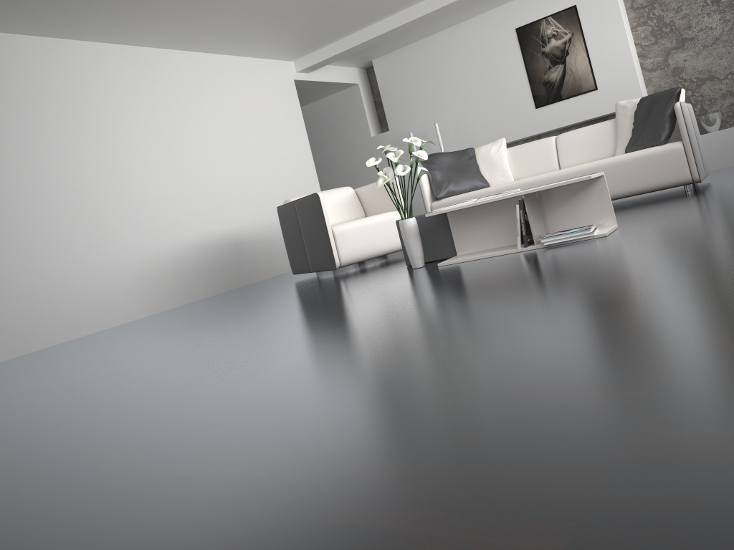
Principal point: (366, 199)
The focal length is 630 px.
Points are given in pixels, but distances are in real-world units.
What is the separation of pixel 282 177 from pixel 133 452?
5.98 metres

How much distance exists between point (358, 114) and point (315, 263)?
4.36m

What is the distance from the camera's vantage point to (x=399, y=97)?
8.63 meters

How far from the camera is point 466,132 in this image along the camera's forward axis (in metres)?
8.13

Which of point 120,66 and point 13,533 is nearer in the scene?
point 13,533

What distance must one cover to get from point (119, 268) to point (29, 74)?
1.74m

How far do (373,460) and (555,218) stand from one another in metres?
2.81

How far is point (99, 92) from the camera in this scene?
18.4 ft

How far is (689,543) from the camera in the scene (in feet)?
1.98

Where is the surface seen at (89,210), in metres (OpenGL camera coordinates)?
(-2.33, -0.10, -5.29)

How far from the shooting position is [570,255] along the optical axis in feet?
9.21

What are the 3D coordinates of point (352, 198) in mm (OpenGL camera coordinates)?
(-131, 12, -5631)

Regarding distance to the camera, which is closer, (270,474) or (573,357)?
(270,474)

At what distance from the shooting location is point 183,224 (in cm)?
603

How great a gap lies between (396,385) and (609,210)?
2.40 metres

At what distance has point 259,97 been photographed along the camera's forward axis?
23.8 feet

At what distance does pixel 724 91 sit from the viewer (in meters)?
6.70

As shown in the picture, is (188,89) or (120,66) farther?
(188,89)

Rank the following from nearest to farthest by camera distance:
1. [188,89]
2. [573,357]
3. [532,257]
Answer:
[573,357], [532,257], [188,89]

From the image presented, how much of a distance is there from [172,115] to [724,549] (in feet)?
20.2

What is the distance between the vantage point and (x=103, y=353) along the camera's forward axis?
3.46m

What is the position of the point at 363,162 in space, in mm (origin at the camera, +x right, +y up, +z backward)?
(-46, 525, -9087)

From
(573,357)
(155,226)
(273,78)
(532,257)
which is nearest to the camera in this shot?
(573,357)
